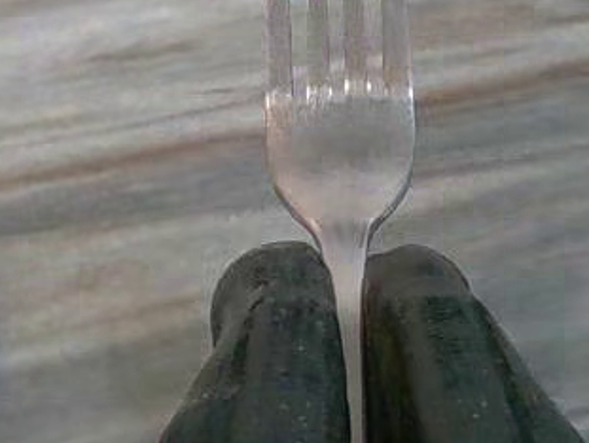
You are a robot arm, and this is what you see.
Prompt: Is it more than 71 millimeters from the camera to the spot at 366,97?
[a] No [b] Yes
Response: [b]

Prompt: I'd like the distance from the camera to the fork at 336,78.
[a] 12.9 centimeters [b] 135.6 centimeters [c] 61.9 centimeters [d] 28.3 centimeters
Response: [a]

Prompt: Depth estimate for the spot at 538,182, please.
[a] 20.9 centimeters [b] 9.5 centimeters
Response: [a]

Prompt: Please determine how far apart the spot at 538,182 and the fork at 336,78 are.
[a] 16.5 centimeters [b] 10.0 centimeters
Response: [b]

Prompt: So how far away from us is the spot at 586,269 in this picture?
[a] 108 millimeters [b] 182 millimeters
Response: [b]

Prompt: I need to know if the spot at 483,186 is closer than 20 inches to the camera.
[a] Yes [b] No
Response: [a]

